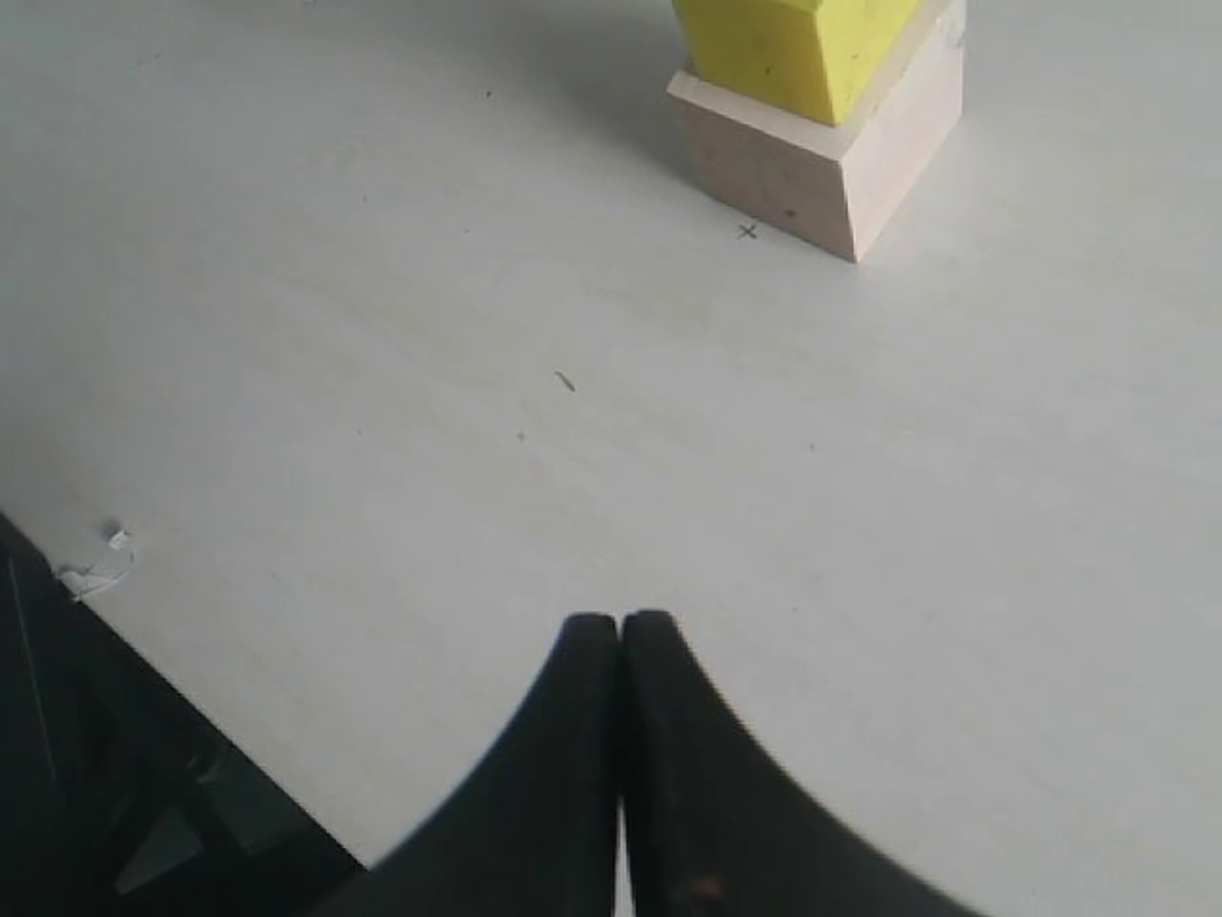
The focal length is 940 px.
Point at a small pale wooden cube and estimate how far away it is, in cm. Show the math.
Location: (829, 186)
Edges: (701, 185), (962, 110)
Apparent size = sqrt((962 - 701)**2 + (185 - 110)**2) = 272 px
Physical size ~ 11.3 cm
Distance from the camera = focal length * physical size / apparent size = 940 * 11.3 / 272 = 39.1 cm
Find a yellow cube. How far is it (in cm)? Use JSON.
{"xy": [799, 56], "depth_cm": 31.2}
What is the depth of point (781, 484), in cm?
38.7
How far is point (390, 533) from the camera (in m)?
0.439
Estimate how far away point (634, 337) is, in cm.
42.9
